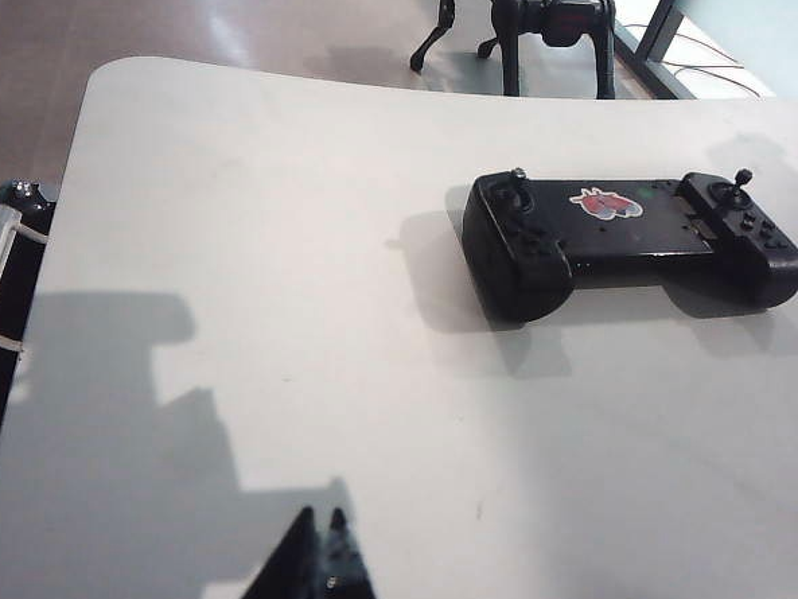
Prompt: is the gripper right of the red cartoon sticker
Answer yes or no.
Response: No.

Prompt: Camera-to-red cartoon sticker range in cm?
Response: Approximately 41.7cm.

